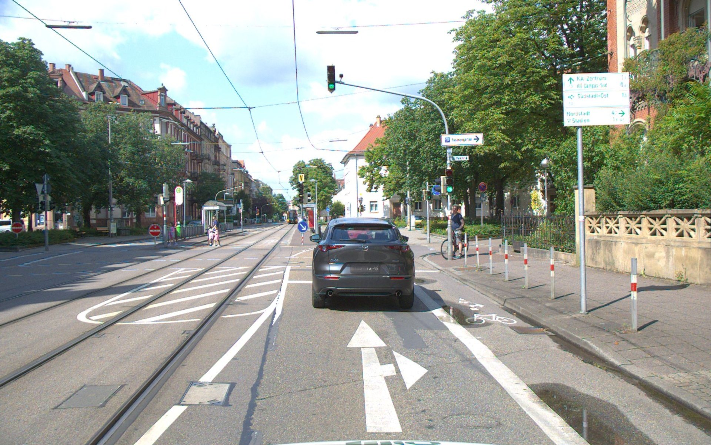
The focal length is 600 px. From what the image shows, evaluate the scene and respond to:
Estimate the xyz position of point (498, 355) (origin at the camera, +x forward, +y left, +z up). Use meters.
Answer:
(7.09, -1.62, -1.54)

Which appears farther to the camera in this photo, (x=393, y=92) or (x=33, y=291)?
(x=393, y=92)

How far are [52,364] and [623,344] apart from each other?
254 inches

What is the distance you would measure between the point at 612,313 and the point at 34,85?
4166 cm

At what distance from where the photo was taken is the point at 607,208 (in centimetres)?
1489

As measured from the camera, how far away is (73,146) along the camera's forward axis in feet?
152

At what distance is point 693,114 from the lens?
41.5 ft

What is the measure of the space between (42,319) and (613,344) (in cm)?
829

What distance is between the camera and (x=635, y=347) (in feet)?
22.9

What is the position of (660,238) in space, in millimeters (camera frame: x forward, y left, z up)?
(12633, -6309, -394)

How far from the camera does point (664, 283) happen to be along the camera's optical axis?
38.1 feet

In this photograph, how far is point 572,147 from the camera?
54.8 feet

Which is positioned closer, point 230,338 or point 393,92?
point 230,338

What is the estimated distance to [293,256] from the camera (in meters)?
23.1

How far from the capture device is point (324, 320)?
30.2 ft

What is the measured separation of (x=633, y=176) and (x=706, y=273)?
3098mm

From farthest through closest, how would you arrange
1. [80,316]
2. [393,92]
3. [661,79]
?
[393,92]
[661,79]
[80,316]

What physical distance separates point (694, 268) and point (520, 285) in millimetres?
3273

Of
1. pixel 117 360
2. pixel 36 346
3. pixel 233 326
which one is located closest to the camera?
pixel 117 360

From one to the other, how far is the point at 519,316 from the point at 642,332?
92.7 inches

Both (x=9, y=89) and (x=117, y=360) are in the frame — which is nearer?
(x=117, y=360)

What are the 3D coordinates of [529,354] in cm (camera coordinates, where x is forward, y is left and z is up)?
(698, -197, -151)

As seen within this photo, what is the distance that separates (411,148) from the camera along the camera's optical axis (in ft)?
132
